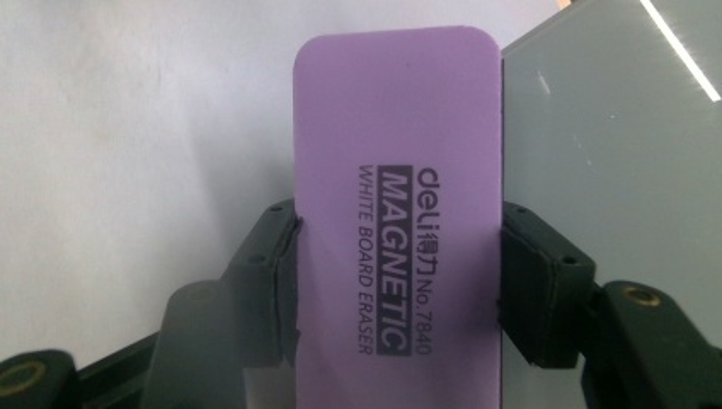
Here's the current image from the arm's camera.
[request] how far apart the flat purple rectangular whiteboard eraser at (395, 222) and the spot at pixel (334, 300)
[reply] Looks like 0.8 inches.
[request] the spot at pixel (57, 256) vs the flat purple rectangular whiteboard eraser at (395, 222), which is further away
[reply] It's the spot at pixel (57, 256).
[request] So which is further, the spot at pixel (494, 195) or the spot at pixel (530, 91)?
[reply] Farther: the spot at pixel (530, 91)
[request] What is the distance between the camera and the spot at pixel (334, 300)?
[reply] About 3.2 inches from the camera.
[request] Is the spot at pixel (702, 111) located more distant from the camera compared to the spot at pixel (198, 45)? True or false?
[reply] False.
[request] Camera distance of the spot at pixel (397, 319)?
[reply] Maybe 3.1 inches.
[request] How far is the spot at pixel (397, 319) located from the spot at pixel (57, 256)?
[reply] I'd say 3.9 inches.
